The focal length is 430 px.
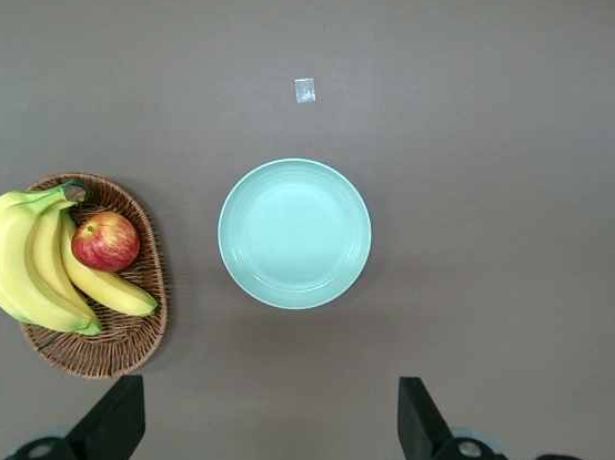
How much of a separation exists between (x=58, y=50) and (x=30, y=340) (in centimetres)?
39.2

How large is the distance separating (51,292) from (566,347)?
2.218 ft

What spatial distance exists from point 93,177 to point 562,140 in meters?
0.605

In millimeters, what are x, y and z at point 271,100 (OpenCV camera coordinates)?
(-47, -169, 556)

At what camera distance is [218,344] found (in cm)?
60.3

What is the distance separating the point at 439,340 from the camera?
596 mm

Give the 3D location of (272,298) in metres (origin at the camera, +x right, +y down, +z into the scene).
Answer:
(-0.046, 0.091, 0.570)

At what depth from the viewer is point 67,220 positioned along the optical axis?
21.08 inches

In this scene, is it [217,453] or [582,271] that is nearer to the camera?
[582,271]

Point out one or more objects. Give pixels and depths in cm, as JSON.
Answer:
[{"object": "table", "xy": [270, 396], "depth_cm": 61.2}]

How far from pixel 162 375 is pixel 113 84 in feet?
1.330

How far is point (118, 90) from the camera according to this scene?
0.557m

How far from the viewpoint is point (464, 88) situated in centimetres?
54.9

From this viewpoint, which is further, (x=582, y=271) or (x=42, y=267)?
(x=582, y=271)

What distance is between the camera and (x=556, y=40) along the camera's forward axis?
539 millimetres

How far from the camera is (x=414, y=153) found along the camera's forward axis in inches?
22.14

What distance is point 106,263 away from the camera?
0.522 metres

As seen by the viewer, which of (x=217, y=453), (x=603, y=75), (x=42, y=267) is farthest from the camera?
(x=217, y=453)
